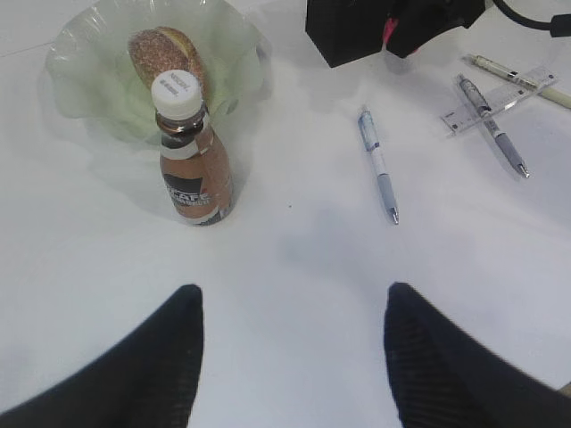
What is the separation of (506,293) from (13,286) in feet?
1.44

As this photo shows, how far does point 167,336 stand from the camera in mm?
90

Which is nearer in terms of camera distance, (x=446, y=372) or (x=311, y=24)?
(x=446, y=372)

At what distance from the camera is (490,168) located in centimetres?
46.9

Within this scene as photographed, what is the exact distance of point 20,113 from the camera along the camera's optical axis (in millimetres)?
481

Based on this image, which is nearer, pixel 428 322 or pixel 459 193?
pixel 428 322

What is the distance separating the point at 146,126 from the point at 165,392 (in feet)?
1.38

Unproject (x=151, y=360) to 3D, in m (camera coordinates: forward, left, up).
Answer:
(0.081, 0.025, -0.030)

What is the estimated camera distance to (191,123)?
309mm

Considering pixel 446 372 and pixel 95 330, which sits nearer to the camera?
pixel 446 372

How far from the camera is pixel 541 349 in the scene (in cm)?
38.0

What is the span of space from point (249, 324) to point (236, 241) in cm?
7.9

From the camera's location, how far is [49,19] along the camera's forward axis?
0.55 meters

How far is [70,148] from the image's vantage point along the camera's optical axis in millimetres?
461

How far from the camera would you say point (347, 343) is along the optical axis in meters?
0.38

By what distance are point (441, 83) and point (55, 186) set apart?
0.44 metres

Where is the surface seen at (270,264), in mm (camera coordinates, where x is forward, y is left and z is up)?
(408, 15, -61)
